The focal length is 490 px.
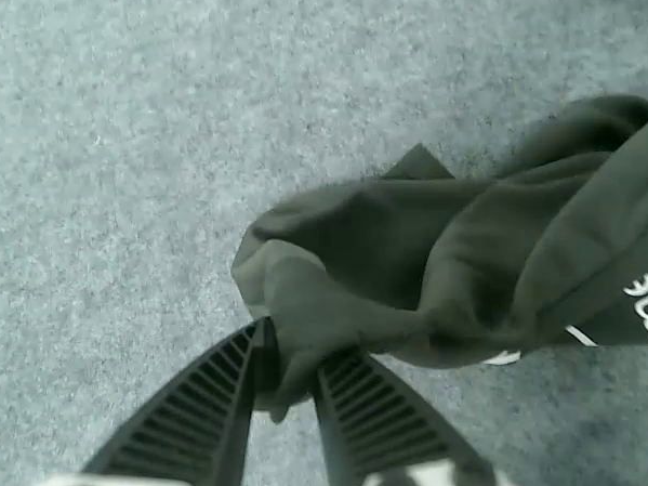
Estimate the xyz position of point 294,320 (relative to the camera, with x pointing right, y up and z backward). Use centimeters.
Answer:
(-0.8, -2.1, -12.9)

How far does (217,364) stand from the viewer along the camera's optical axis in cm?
11.0

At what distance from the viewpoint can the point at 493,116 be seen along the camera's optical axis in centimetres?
28.7

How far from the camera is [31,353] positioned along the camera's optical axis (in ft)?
1.058

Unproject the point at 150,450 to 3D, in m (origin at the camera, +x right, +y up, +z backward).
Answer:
(-0.030, -0.036, -0.084)

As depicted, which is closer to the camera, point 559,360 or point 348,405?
point 348,405

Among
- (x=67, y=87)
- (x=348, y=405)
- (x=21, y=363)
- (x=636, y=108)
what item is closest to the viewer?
(x=348, y=405)

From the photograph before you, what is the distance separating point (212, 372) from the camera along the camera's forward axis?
107 mm

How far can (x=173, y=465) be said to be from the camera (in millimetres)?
81

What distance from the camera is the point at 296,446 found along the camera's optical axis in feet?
0.899

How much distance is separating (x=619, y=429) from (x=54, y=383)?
12.96 inches

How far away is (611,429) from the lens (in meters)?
0.244

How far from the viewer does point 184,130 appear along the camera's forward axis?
0.331 metres

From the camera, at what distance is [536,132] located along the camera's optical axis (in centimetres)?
27.9

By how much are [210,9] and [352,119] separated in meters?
0.137

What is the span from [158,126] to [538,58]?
0.802ft

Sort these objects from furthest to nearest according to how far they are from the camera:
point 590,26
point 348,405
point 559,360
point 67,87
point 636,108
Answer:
point 67,87 → point 590,26 → point 559,360 → point 636,108 → point 348,405

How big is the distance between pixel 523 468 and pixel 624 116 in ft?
0.583

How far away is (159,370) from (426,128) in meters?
0.220

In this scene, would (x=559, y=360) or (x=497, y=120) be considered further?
(x=497, y=120)

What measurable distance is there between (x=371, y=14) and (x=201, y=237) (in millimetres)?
180

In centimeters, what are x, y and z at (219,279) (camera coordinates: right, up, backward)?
(-6.6, -2.3, -30.3)
